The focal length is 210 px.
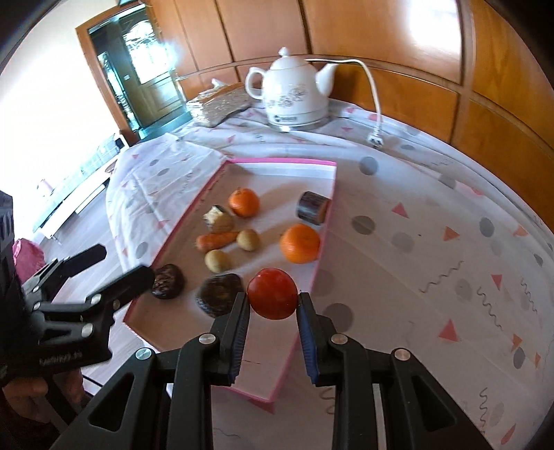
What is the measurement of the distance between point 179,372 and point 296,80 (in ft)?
1.561

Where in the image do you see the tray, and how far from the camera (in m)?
(263,388), 0.158 m

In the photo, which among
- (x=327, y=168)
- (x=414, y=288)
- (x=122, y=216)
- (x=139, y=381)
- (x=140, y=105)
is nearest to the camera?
(x=139, y=381)

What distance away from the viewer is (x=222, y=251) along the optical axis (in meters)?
0.237

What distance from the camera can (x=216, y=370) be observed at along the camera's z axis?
0.064 meters

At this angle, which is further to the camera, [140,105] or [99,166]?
[140,105]

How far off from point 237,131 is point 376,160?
1.141 feet

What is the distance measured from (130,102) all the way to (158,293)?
14.368ft

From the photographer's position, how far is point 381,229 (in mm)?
240

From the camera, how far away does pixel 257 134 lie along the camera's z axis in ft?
1.422

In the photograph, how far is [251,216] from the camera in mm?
286

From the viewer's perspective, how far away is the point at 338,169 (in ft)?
1.028

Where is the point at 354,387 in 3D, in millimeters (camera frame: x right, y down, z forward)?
(25, 45, 51)

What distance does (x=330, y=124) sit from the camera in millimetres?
422

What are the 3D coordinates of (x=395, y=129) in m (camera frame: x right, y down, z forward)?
(0.262, -0.238, 0.352)

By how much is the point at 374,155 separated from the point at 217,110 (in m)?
0.488

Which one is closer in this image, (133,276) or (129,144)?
(133,276)

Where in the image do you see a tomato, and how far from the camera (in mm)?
(273, 293), 112 mm

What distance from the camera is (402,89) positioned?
0.293 m
